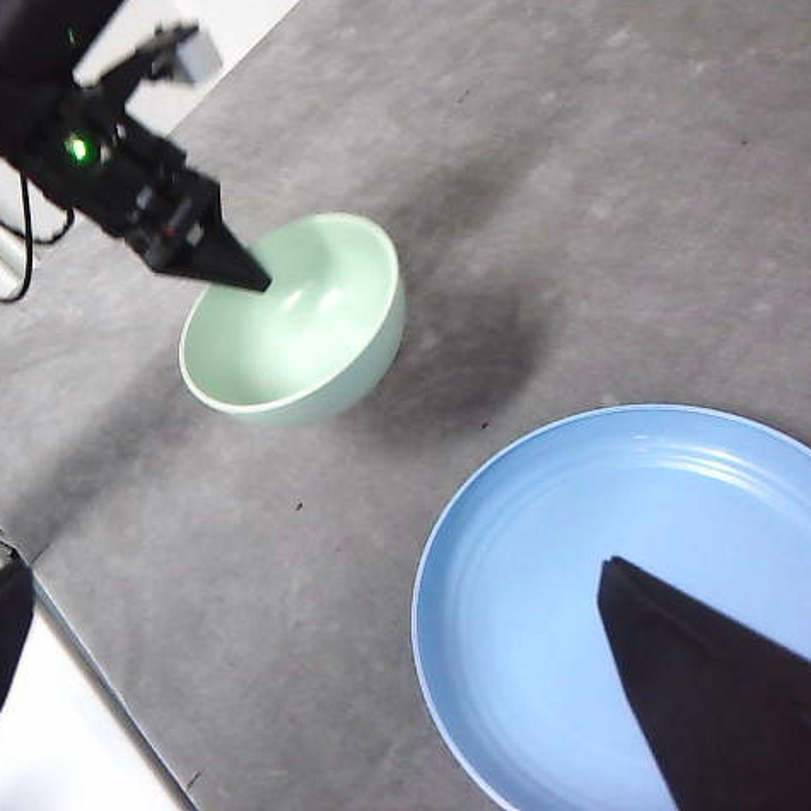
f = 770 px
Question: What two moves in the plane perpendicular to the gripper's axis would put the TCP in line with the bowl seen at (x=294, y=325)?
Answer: 0.013 meters left / 0.056 meters down.

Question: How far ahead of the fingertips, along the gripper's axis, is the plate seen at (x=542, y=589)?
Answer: About 0.204 meters.

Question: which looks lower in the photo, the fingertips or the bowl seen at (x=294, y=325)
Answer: The fingertips.

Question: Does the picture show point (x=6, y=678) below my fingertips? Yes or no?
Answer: Yes.

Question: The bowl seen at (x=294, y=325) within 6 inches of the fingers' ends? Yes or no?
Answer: No.

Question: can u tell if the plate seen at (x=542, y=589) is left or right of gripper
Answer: Right.

